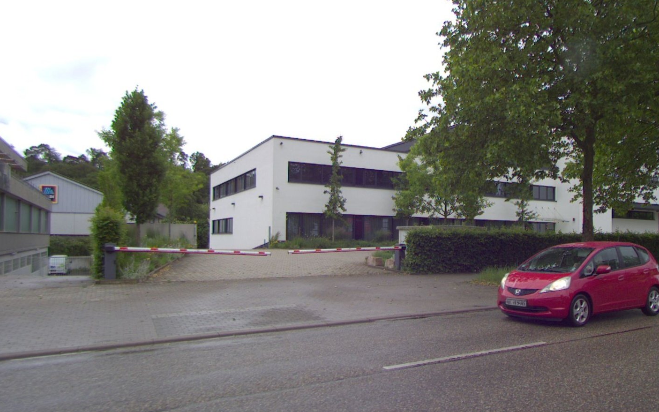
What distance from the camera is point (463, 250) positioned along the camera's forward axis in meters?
18.2

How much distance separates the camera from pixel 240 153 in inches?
1523

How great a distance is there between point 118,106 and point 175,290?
9732 mm

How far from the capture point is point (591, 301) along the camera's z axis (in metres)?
8.21

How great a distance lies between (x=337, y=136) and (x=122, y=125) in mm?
15505

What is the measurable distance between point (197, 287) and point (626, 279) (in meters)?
10.3

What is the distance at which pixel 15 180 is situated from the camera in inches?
1249

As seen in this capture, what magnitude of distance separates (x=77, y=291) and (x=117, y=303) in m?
2.23

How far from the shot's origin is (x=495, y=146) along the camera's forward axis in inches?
514

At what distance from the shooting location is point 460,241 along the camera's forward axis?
18110 mm

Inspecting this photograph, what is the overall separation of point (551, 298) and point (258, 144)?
28.0 m

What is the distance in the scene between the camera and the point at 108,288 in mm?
12124

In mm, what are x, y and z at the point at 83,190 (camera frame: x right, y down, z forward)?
(-34520, -1986, 68763)

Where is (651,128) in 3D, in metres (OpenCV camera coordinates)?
(17.01, -3.95, 23.18)

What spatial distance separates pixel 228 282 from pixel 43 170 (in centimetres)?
6525

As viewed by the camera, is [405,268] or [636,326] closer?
[636,326]

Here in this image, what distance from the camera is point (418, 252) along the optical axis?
17.4 metres

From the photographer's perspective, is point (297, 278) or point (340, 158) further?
point (340, 158)

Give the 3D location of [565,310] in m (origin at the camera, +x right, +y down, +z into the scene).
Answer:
(4.52, 1.93, 8.41)

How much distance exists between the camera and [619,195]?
21500 millimetres

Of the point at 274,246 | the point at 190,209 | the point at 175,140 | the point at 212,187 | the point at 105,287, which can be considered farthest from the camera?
the point at 190,209

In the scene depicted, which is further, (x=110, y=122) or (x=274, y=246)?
(x=274, y=246)

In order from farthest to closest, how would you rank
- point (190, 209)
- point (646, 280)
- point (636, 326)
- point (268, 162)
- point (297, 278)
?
1. point (190, 209)
2. point (268, 162)
3. point (297, 278)
4. point (646, 280)
5. point (636, 326)
